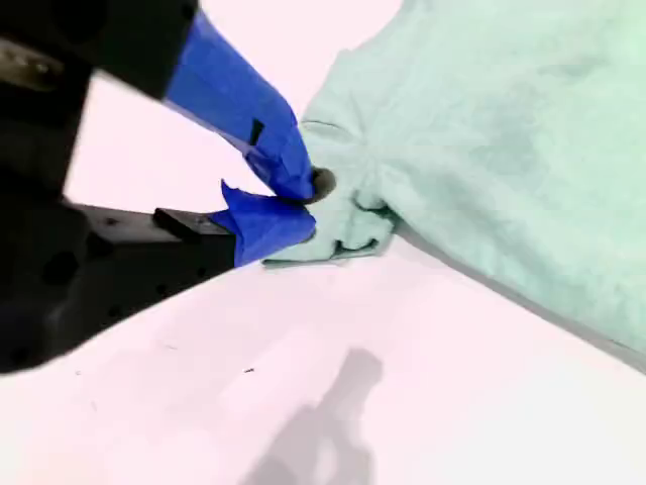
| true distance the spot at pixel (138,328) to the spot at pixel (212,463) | 0.099 meters |
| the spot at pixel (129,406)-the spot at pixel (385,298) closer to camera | The spot at pixel (385,298) |
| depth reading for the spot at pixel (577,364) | 0.116 meters |
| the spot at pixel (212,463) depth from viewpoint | 0.157 meters |
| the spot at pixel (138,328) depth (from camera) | 0.224 meters |
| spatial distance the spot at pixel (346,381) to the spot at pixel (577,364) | 0.075 meters |
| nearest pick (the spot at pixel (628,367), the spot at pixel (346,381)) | The spot at pixel (628,367) |
